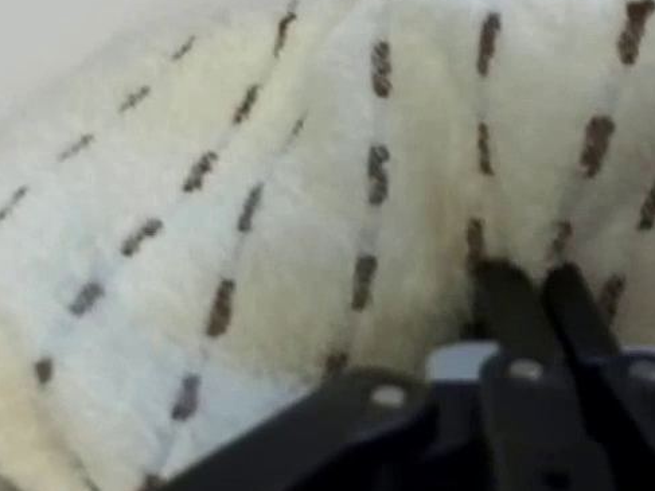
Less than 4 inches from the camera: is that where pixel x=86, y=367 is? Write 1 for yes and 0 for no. 0
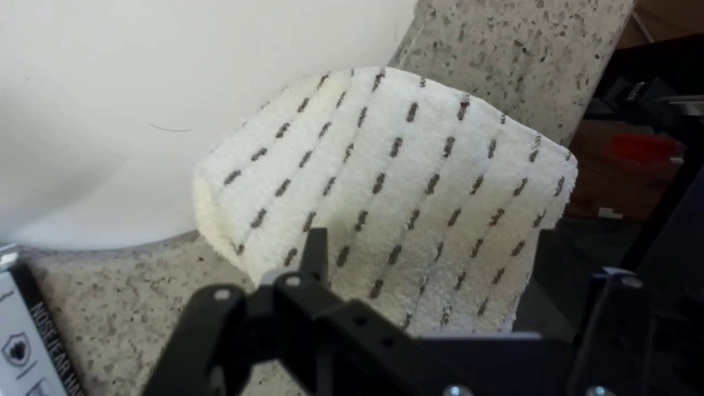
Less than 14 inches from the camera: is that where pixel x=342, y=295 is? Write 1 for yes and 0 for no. 1
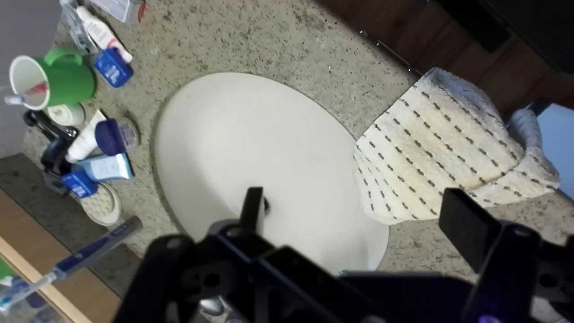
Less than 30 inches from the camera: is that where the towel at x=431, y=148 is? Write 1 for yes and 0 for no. 1
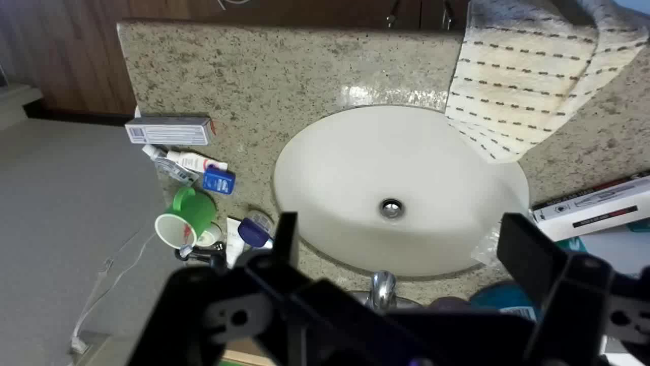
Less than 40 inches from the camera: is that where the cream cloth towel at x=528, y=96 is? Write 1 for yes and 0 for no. 1
